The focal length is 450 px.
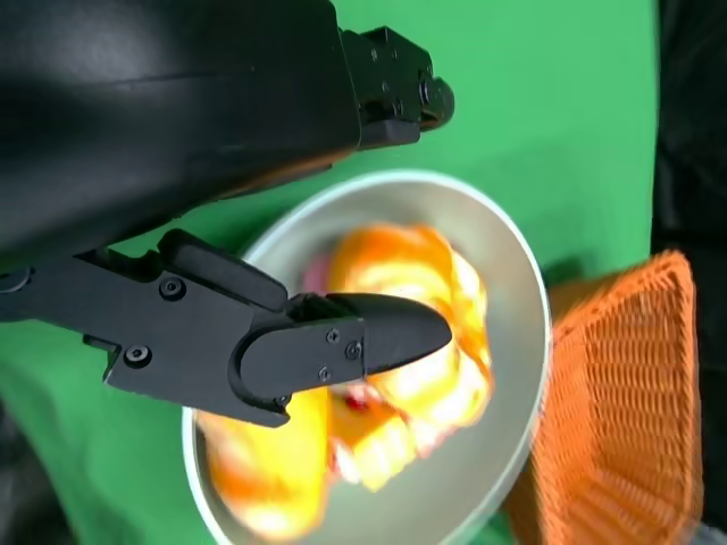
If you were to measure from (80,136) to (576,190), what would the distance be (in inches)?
16.40

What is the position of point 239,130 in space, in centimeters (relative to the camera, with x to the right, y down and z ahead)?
(-2.3, -2.5, 7.8)

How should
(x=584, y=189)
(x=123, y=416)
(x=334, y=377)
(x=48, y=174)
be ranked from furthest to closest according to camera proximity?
(x=584, y=189), (x=123, y=416), (x=334, y=377), (x=48, y=174)

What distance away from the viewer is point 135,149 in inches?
2.62

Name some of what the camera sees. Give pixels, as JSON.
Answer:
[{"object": "bowl", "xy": [517, 261]}]

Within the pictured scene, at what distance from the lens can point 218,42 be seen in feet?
0.247

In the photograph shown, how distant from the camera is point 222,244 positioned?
0.253 metres

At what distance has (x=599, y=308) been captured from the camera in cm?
30.8

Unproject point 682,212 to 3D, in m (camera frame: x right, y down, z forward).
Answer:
(0.530, -0.104, 0.753)

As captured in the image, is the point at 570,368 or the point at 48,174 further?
the point at 570,368

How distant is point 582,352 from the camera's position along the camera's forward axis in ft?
1.449

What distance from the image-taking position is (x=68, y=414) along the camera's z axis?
0.755 feet

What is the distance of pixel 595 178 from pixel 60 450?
1.492 ft

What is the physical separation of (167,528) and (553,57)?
0.434 m

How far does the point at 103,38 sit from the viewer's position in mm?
63

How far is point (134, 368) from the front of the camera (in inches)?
3.83

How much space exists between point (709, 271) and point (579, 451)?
494mm

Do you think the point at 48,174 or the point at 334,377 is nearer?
the point at 48,174
